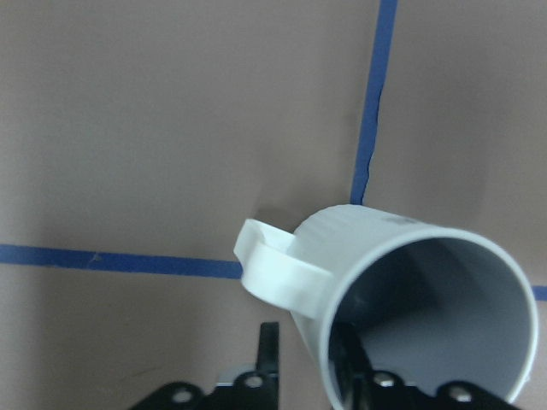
Estimate the camera's range to the surface at column 508, row 20. Answer in inches. Return JSON.
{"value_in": 9.0}
i need the depth for the surface at column 274, row 172
Answer in inches. Return JSON.
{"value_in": 8.6}
Work out how far the surface at column 502, row 174 is from the camera's viewpoint. Answer in inches. Return JSON.
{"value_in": 9.5}
What depth does the camera see the surface at column 118, row 296 at, in inches? Return JSON.
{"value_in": 8.5}
